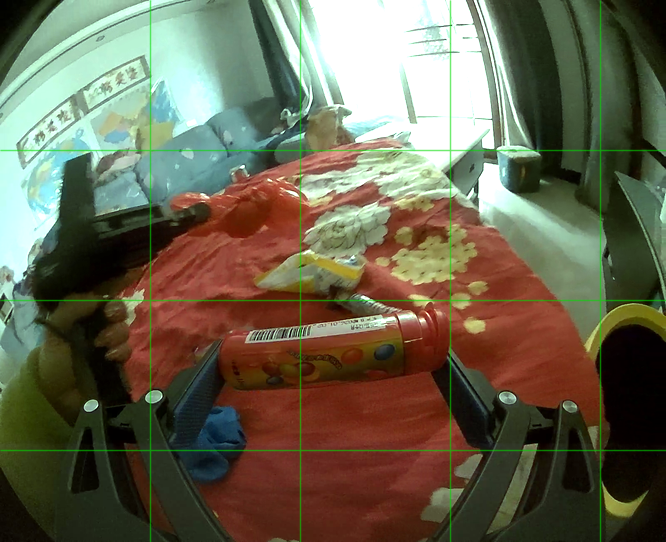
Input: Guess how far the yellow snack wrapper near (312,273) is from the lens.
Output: 24.1 cm
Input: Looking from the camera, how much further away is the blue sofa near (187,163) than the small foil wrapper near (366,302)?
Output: 186.5 cm
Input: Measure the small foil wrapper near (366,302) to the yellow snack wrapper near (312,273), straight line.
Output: 6.6 cm
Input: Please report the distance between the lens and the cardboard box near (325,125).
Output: 88.6 cm
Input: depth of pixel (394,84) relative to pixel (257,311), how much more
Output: 160.7 cm
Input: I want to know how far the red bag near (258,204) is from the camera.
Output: 25.1 cm
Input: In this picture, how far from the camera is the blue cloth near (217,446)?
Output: 12.9 cm
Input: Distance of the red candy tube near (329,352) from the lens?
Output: 9.3 cm
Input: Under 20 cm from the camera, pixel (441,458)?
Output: yes
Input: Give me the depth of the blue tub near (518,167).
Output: 113.9 cm
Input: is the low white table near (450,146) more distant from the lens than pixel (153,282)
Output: yes
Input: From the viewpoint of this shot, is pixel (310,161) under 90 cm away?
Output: yes
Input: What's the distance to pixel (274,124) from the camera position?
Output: 250.6 cm
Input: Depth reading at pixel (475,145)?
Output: 97.0 cm
